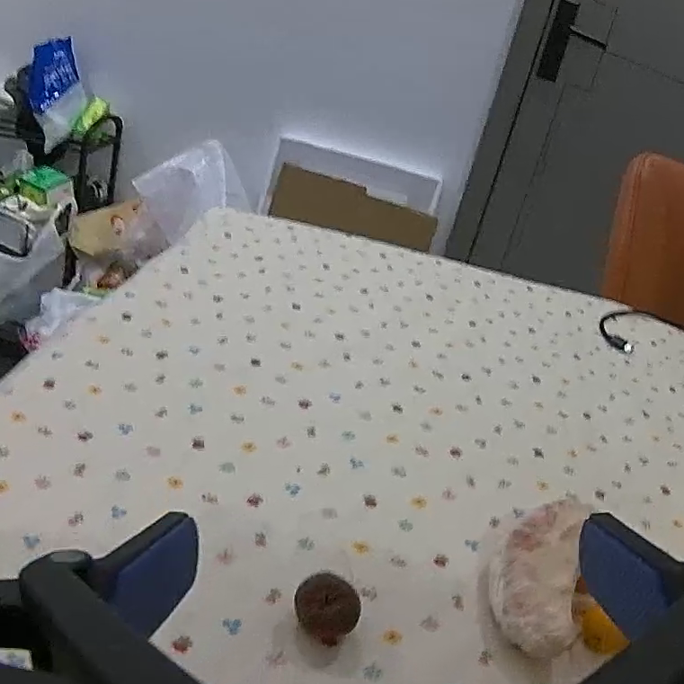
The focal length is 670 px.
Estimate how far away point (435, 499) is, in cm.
32.9
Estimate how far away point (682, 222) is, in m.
0.75
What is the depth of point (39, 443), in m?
0.28
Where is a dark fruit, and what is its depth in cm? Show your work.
Location: (325, 608)
Opposite edges: (301, 582), (351, 632)
Apparent size = √((351 − 301)² + (632 − 582)²) = 71 px
True size ≈ 2.6 cm
Depth = focal length × true size ÷ apparent size = 670 × 2.6 ÷ 71 = 24.5 cm
